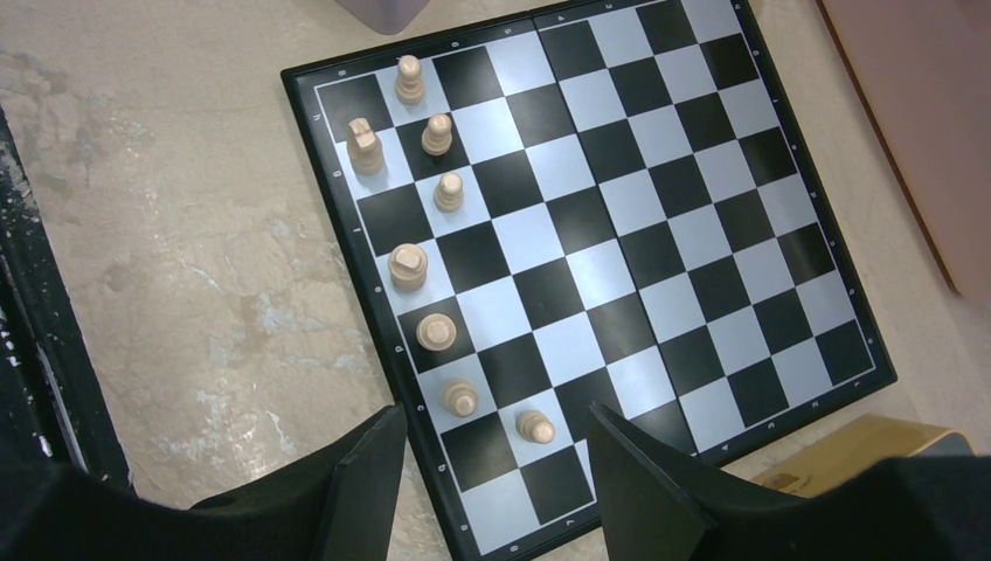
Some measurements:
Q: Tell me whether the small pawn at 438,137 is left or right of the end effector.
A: left
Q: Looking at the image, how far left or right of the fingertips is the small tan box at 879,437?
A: right 21.9 cm
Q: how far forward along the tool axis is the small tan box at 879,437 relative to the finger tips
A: 6.9 cm
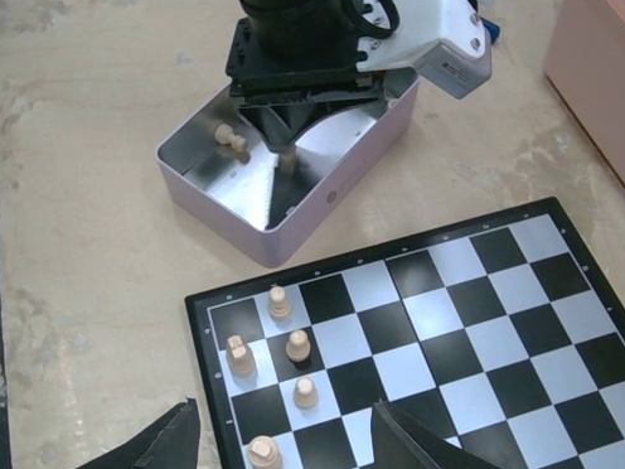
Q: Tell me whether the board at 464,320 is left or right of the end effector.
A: right
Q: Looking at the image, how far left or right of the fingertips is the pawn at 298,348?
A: right 0.6 cm
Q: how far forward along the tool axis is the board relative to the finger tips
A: 16.6 cm
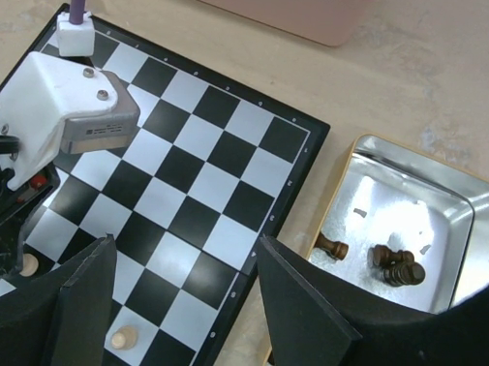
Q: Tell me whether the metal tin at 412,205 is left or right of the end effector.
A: right
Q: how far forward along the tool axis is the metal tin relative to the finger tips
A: 12.8 cm
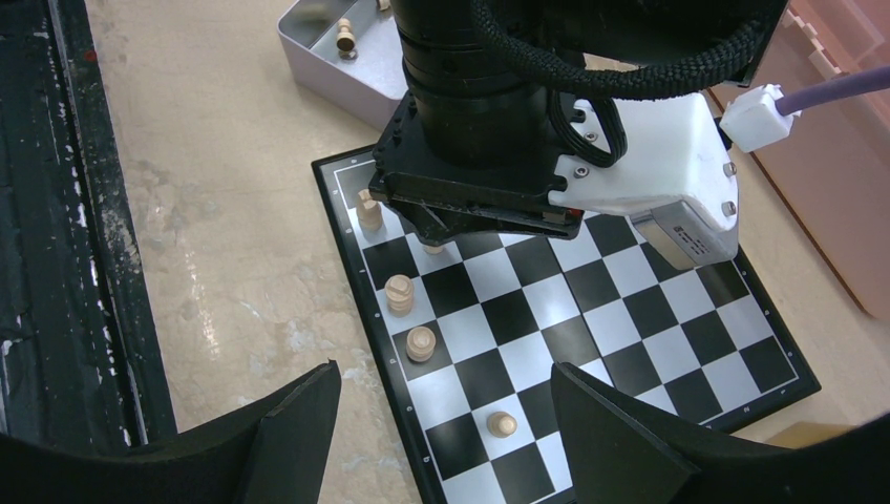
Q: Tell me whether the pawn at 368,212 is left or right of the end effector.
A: left
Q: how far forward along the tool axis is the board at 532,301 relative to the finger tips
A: 12.9 cm
